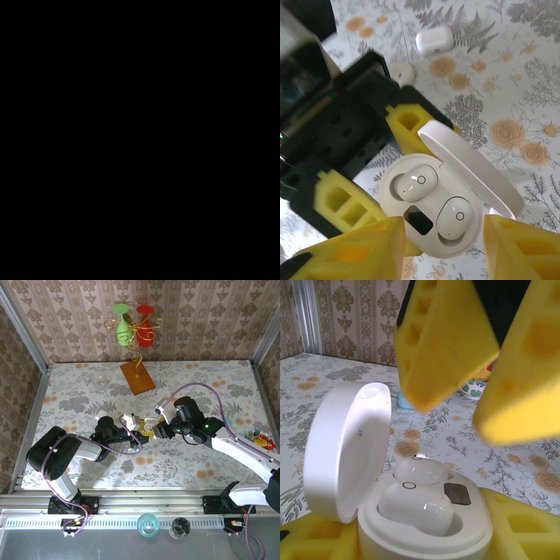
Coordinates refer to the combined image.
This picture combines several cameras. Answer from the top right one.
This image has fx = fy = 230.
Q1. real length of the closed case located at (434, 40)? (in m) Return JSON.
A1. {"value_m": 0.058}

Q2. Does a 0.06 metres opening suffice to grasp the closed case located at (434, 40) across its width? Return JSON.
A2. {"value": true}

